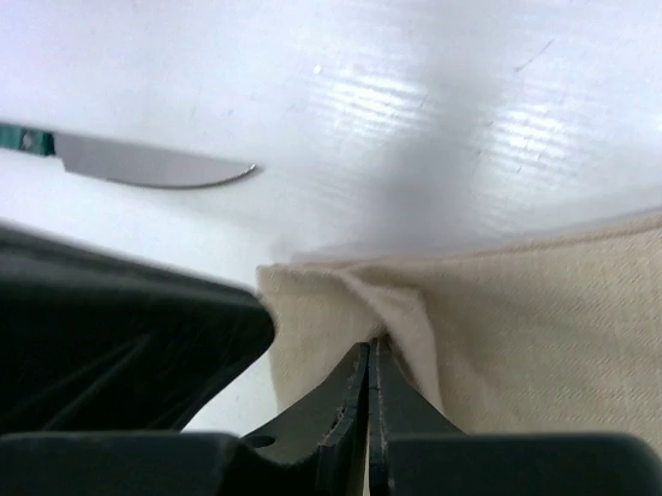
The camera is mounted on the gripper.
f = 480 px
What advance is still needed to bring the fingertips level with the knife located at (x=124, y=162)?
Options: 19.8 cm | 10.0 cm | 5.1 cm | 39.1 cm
10.0 cm
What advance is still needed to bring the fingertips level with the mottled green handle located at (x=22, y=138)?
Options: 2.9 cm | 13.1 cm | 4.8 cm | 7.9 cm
13.1 cm
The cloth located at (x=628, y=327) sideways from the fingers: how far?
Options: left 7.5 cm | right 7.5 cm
right 7.5 cm
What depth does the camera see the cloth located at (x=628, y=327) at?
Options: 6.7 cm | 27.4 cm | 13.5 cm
13.5 cm
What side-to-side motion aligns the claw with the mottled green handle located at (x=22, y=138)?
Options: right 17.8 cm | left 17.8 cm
left 17.8 cm
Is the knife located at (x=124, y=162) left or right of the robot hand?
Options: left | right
left
